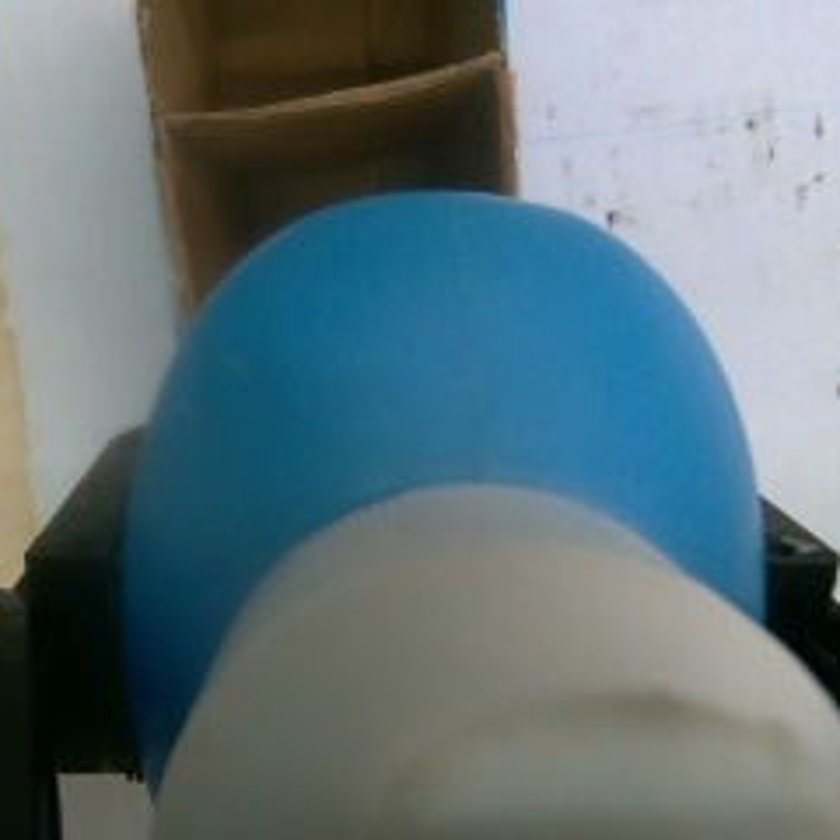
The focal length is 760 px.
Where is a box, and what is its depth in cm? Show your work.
Pixel: (330, 99)
Endpoints: (159, 159), (514, 117)
Span in the image = √((514 − 159)² + (159 − 117)²) = 357 px
Actual span ≈ 9.8 cm
Distance = focal length × actual span / span in the image = 760 × 9.8 / 357 = 20.9 cm
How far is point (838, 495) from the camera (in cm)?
38.5
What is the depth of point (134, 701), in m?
0.09
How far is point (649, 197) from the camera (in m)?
0.37
